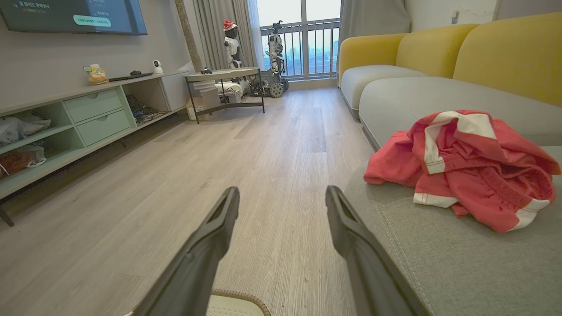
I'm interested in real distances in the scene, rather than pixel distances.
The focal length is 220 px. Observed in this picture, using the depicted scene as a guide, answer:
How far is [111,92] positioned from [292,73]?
293.9 cm

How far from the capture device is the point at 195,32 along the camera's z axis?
2.980 m

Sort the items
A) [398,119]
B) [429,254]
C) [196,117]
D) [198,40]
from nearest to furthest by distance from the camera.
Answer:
[429,254] → [398,119] → [196,117] → [198,40]

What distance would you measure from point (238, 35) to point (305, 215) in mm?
3278

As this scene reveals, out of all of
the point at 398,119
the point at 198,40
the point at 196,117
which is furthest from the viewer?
the point at 198,40

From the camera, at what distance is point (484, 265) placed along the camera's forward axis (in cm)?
23.7

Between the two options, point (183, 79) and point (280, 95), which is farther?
point (280, 95)

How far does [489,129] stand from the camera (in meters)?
0.276

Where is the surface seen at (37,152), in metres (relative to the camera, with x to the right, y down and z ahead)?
(-1.394, -0.035, 1.208)

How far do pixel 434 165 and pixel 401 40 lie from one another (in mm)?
2704

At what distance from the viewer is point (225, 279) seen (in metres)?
0.664

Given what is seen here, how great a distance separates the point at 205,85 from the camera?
234.4cm

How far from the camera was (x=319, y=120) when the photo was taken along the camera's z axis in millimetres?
1995

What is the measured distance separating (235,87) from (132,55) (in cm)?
127.9

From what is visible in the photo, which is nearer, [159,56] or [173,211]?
[173,211]

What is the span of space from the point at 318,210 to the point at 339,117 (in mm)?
1338

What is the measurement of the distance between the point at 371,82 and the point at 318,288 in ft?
5.064

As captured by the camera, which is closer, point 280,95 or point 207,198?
point 207,198

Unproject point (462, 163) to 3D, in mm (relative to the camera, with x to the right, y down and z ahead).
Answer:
(250, 6, 296)

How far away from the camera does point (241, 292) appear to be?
0.618m

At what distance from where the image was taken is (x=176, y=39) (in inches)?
109.59

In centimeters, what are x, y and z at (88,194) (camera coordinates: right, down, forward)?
(-108.2, 20.3, 121.5)

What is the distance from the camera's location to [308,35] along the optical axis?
3580mm
